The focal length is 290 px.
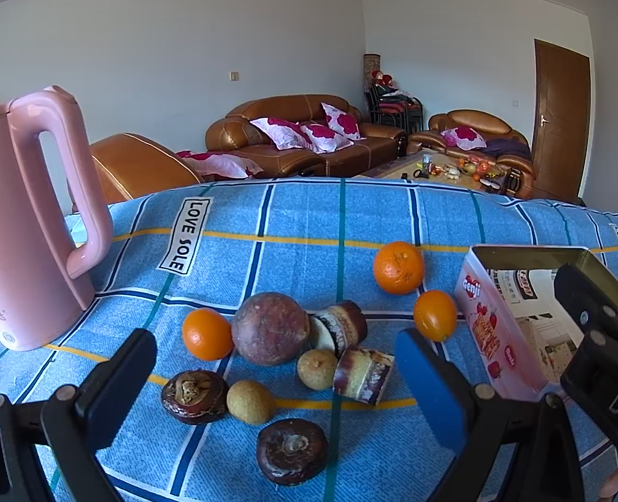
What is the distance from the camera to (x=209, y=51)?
1.95 m

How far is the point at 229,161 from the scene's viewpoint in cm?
130.0

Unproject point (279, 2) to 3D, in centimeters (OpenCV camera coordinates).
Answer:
(-21.1, -269.9, 224.1)

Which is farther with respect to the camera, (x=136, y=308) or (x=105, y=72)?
(x=105, y=72)

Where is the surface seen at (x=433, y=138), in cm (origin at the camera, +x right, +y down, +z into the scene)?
(148.2, -128.9, 294.4)

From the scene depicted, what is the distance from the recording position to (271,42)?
2.40 meters

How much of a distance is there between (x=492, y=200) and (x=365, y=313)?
221 millimetres

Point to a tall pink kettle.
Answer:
(10,219)

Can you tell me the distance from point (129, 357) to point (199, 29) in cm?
270.0

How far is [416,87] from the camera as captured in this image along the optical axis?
11.540ft

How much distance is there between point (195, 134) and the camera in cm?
216.7

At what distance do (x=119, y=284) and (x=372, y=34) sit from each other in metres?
4.84

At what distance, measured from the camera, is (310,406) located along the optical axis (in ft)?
0.52

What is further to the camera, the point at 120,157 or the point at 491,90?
the point at 491,90

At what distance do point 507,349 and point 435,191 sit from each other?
0.20 m

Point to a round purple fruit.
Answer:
[269, 328]

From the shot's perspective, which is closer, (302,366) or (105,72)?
(302,366)

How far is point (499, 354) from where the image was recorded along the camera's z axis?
0.16m

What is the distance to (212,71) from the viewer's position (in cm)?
205.4
